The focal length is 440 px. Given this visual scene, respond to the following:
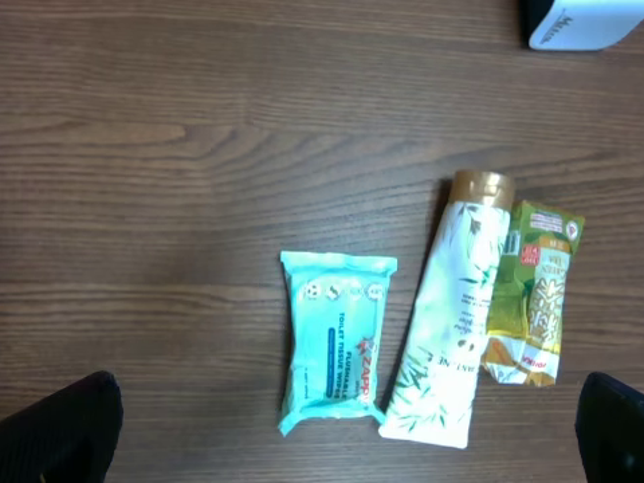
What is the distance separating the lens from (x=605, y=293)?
0.365 meters

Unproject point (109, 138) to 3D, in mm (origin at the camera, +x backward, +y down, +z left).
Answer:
(-336, -78, 160)

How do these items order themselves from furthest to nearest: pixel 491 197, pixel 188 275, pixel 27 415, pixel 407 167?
pixel 407 167
pixel 188 275
pixel 491 197
pixel 27 415

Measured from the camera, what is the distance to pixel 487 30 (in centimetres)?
37.7

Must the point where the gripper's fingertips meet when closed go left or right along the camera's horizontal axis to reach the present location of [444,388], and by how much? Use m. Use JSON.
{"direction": "right", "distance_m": 0.086}

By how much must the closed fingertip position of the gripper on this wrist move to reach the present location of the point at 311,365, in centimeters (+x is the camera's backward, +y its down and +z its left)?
(-21.9, 5.5, 1.0)

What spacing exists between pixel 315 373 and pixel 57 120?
0.884ft

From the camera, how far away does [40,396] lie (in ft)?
1.036

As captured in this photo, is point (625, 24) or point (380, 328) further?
point (625, 24)

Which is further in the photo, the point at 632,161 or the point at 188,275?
the point at 632,161

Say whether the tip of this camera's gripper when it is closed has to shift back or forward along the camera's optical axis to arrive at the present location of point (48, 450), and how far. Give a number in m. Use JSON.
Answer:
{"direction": "back", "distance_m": 0.022}

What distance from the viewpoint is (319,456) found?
1.083 feet

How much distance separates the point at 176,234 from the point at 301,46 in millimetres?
182

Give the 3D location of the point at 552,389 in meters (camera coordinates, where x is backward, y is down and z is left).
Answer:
(-0.353, 0.124, -0.192)

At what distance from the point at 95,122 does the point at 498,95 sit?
32.8 centimetres

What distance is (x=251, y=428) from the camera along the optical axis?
327 millimetres

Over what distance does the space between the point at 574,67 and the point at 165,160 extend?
1.194ft

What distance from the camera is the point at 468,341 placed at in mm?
307

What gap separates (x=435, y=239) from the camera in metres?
0.337

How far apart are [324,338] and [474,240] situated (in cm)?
13.0

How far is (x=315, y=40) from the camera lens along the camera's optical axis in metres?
0.360

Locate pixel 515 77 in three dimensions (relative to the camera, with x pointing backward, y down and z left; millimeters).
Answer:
(-375, -145, -171)

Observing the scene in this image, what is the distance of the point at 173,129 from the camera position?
341 mm

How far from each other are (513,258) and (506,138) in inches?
4.52

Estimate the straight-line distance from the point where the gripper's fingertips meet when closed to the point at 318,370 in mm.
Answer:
227

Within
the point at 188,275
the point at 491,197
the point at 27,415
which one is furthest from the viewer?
the point at 188,275

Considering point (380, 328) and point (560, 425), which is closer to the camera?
point (380, 328)
